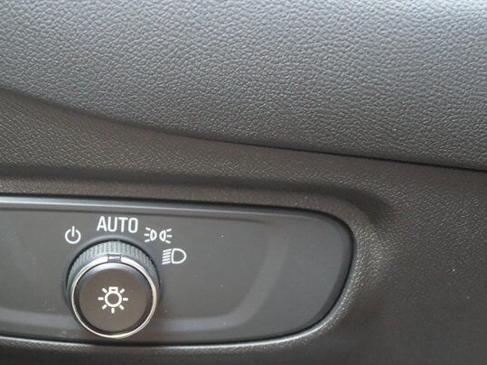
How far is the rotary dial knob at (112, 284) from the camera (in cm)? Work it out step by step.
Opposite edges: (114, 240), (114, 340)
Physical span ≈ 3.5 cm
Span in the image = 340 - 240 = 100 px
Focal length ≈ 910 px
Depth = focal length × physical span / span in the image = 910 × 3.5 / 100 = 31.9 cm
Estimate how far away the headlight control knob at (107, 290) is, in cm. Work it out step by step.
Opposite edges: (113, 240), (113, 339)
Physical span ≈ 3.5 cm
Span in the image = 339 - 240 = 99 px
Depth = focal length × physical span / span in the image = 910 × 3.5 / 99 = 32.2 cm
